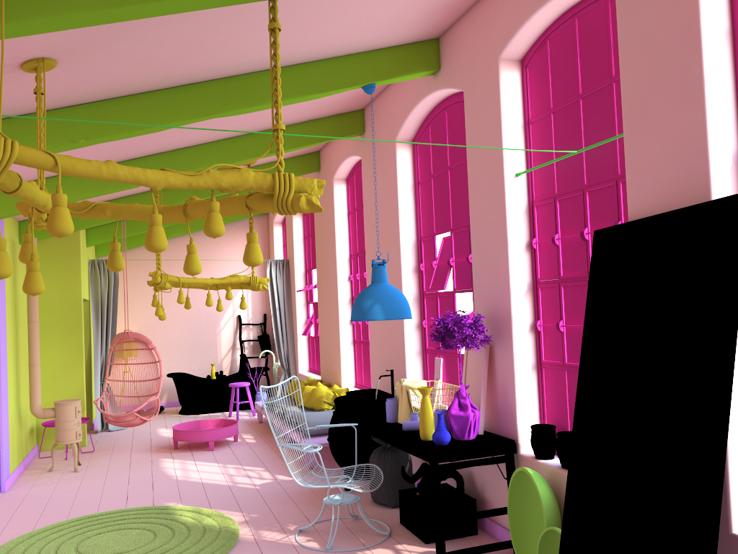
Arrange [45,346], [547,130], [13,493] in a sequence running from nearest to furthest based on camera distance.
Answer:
1. [547,130]
2. [13,493]
3. [45,346]

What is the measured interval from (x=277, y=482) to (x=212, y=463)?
133cm

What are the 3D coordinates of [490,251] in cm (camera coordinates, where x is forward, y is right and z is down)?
(488, 93, -25)

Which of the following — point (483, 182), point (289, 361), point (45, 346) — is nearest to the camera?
point (483, 182)

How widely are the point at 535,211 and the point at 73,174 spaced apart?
10.4 feet

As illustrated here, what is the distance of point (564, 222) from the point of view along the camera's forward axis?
4359 mm

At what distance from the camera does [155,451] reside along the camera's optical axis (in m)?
8.57

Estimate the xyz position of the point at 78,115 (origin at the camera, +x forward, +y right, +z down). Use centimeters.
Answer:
(460, -209, -122)

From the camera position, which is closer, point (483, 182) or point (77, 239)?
point (483, 182)

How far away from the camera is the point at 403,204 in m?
6.62

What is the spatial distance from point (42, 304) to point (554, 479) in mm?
7584

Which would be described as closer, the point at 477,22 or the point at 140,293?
the point at 477,22

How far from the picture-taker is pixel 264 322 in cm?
1316

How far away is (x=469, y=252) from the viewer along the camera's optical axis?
18.4 ft

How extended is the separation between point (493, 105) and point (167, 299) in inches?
371

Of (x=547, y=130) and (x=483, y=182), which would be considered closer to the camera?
(x=547, y=130)

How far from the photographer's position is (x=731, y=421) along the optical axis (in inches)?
116

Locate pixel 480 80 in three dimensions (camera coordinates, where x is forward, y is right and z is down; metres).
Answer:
(4.94, 0.86, -1.58)

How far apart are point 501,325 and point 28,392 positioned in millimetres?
6624

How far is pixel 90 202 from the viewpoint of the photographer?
12.2ft

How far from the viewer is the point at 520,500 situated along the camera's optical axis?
430cm

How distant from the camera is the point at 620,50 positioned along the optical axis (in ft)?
11.5

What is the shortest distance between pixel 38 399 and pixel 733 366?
24.5ft
